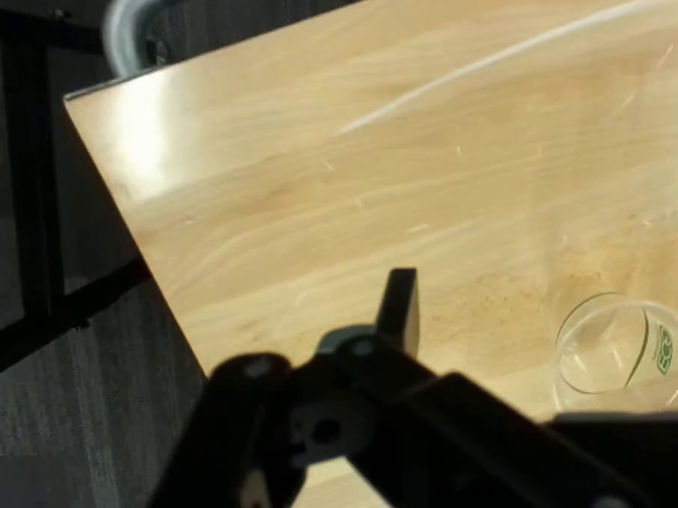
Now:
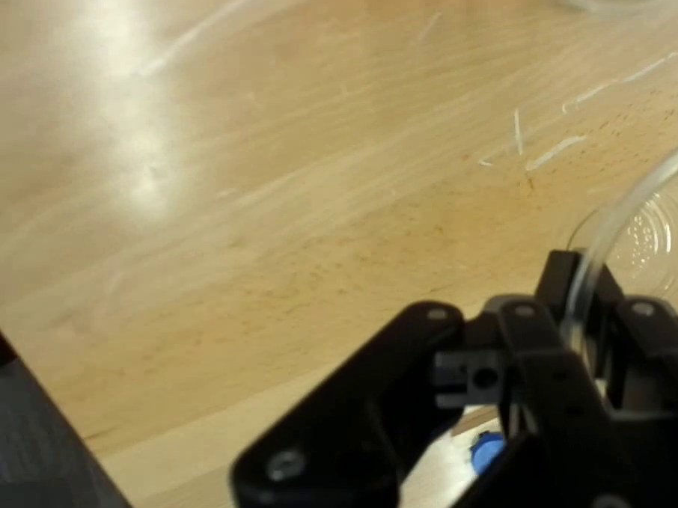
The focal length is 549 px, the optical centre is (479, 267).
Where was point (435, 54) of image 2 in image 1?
[621, 129]
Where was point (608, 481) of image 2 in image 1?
on the gripper
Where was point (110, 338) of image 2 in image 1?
[287, 348]
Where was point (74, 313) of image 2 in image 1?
[258, 323]
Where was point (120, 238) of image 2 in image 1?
[314, 260]
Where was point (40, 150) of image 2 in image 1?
[254, 176]
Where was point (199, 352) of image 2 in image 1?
hidden
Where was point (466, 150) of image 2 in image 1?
[632, 212]
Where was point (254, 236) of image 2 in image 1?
[436, 269]
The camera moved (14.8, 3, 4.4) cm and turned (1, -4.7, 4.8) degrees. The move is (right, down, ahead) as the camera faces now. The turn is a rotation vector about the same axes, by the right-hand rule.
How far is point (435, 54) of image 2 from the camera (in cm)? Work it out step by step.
Match in image 1: (621, 129)
Lens distortion: small
With the camera's turn undone = (621, 129) rotated by (-1, 4.7, -4.8) degrees = (657, 122)
Parallax in x = 657 - 435 = 222 px
Pixels from centre = 657 - 479 = 178 px
Depth = (focal length * move right - pixels from centre * move ahead) / parallax = (549 * 14.8 - 178 * 4.4) / 222 = (8125.2 - 783.2) / 222 = 7342 / 222 = 33.1 cm
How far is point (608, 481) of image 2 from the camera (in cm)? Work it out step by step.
Match in image 1: it moves with the camera, so can't triangulate
Depth: about 7.2 cm
